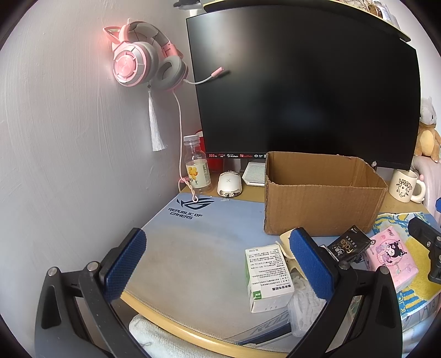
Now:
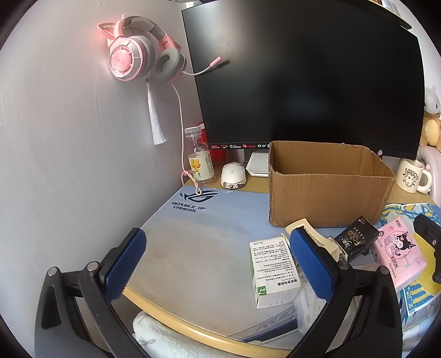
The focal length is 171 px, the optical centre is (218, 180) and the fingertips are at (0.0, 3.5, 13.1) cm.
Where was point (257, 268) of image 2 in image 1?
[253, 274]
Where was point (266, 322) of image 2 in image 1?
[260, 326]
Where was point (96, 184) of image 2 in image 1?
[94, 189]
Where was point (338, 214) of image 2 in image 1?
[330, 223]
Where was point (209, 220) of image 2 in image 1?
[205, 227]
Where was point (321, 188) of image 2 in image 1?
[315, 198]
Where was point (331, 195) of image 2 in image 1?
[325, 206]
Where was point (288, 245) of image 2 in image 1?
[283, 251]
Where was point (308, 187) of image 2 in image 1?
[302, 197]
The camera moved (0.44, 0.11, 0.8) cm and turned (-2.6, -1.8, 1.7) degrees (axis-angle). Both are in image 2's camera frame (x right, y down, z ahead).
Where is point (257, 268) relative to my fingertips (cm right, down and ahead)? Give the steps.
Match in image 1: (253, 274)
Lens distortion: too large to triangulate
Estimated depth ≈ 16.3 cm
Right of the camera ≈ 4.3 cm
Down from the camera ≈ 9.5 cm
Offset = (right, down, depth) - fingertips = (4.3, 9.5, 16.3) - (0.0, 3.5, 13.1) = (4.3, 6.0, 3.2) cm
Is that point where the fingertips would close? no
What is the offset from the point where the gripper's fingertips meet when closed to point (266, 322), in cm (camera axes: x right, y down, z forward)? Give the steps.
Match in image 1: (260, 326)
Lens distortion: too large to triangulate
Estimated depth ≈ 13.7 cm
Right of the camera ≈ 5.4 cm
Down from the camera ≈ 16.2 cm
Offset = (right, down, depth) - fingertips = (5.4, 16.2, 13.7) - (0.0, 3.5, 13.1) = (5.4, 12.7, 0.6) cm
Is that point where the fingertips would close? no
